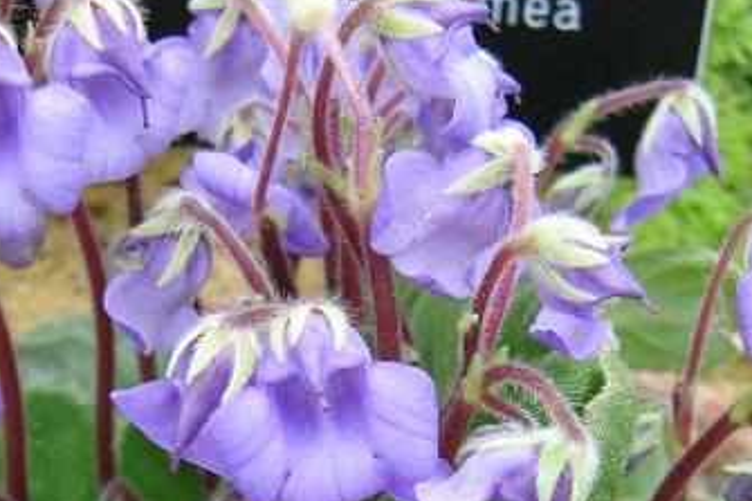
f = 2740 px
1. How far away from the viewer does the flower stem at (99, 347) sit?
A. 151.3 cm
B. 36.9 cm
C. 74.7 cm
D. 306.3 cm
B
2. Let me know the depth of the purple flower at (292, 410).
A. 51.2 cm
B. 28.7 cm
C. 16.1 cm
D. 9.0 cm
B
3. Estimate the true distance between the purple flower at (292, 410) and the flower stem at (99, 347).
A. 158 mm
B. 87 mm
B
